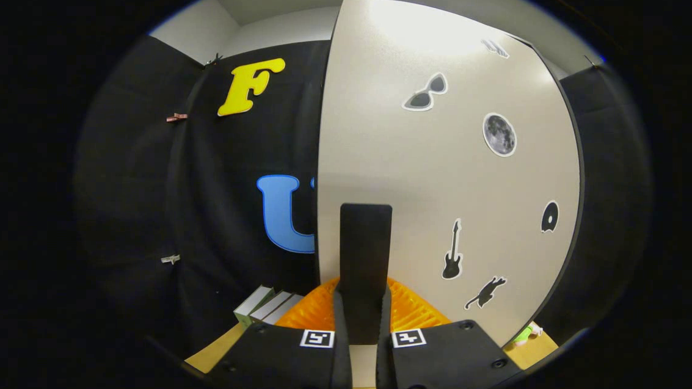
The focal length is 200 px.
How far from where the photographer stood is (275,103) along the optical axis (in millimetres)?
695

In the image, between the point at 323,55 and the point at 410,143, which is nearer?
the point at 410,143

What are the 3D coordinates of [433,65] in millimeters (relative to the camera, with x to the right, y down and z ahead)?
(92, -164, 159)

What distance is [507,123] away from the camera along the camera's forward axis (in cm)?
15.5

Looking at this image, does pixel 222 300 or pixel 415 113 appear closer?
pixel 415 113

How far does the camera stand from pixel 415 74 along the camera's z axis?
0.16m

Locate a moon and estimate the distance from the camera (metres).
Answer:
[499,134], 0.158 metres

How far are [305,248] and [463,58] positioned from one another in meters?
0.74

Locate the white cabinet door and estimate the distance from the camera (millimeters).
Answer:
[446, 168], 166 millimeters

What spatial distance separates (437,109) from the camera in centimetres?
16.3

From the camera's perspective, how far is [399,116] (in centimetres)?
16.7

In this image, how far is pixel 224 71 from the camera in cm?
71.8

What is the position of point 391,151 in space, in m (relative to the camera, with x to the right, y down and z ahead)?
(0.039, -0.044, 0.168)

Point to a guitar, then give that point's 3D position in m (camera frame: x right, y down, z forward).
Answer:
[452, 251], at (0.103, 0.065, 0.170)

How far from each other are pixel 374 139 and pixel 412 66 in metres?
0.11

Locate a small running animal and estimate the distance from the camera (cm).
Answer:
(485, 292), 16.8 cm

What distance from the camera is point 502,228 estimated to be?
16.5 centimetres

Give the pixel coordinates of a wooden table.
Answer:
[222,349]

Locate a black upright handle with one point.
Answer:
(364, 266)

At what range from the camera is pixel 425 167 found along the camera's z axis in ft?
0.55

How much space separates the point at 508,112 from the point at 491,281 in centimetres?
23.1

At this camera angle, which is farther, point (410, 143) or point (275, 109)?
point (275, 109)

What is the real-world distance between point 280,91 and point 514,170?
0.84m
